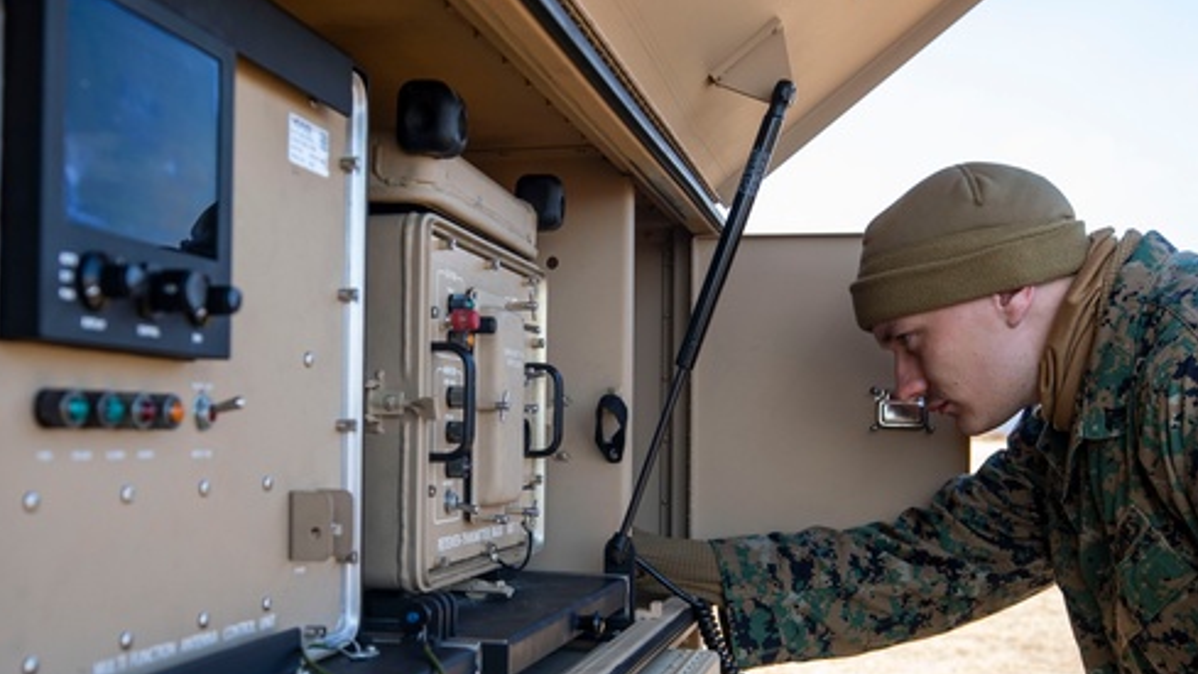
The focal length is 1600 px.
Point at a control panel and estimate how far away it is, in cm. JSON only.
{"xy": [456, 400], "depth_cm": 138.4}
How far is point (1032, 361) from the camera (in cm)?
140.2
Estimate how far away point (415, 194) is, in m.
1.325
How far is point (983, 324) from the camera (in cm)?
139.8
